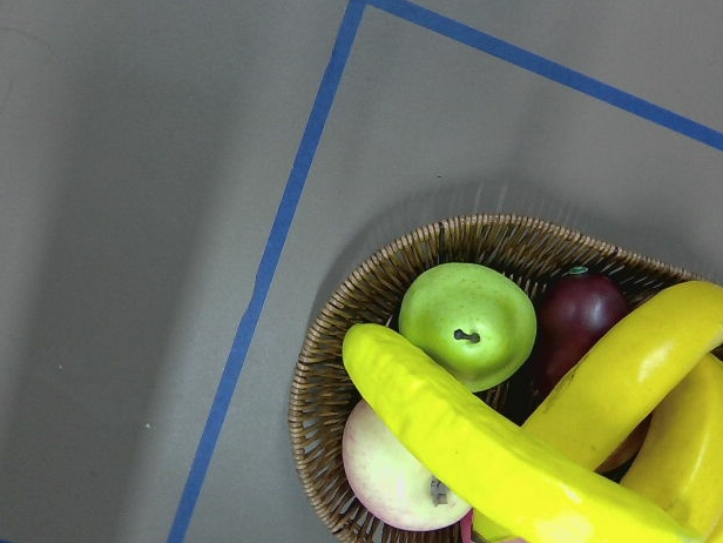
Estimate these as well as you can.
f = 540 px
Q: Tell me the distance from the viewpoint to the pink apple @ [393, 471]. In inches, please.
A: 11.1 inches
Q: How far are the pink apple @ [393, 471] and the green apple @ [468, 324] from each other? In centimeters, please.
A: 8.6 centimeters
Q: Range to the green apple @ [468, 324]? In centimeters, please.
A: 27.5 centimeters
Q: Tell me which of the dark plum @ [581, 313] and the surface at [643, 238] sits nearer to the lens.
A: The dark plum @ [581, 313]
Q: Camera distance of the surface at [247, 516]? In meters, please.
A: 0.358 meters
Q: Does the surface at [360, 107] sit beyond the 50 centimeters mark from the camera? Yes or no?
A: No
